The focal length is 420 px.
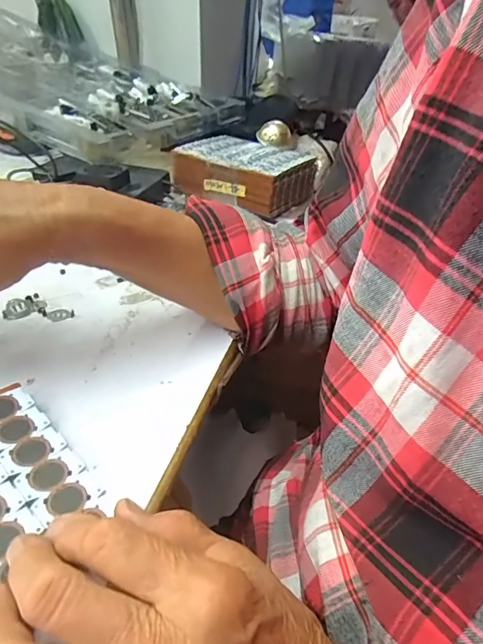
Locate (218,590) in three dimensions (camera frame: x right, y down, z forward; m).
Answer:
(-0.008, 0.094, 0.134)

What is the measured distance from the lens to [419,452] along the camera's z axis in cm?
18.0

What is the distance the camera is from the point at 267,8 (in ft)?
3.875

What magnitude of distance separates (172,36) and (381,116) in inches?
36.42

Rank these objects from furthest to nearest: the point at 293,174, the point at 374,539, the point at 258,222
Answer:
the point at 293,174, the point at 258,222, the point at 374,539

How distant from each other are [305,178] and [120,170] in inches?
8.99

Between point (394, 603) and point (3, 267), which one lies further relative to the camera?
point (3, 267)

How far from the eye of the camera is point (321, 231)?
311 millimetres

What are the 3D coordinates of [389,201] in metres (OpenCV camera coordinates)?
(0.072, -0.056, 0.206)

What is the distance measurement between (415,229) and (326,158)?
2.129 ft

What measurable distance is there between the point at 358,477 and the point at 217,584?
0.334 ft

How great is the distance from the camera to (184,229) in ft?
0.913

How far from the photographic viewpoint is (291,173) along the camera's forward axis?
0.518m

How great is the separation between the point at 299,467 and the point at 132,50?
937 mm

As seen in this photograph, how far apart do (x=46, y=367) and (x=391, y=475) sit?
229mm

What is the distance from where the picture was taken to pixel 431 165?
0.618 ft

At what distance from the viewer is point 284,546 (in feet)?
0.872

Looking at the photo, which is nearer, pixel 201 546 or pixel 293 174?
pixel 201 546

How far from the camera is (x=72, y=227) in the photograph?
241 millimetres

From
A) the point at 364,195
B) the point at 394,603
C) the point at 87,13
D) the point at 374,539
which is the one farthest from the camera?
the point at 87,13

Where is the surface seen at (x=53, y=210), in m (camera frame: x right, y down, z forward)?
(-0.098, -0.056, 0.236)

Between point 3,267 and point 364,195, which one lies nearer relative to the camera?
point 3,267

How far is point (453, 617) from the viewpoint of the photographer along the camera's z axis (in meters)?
0.152
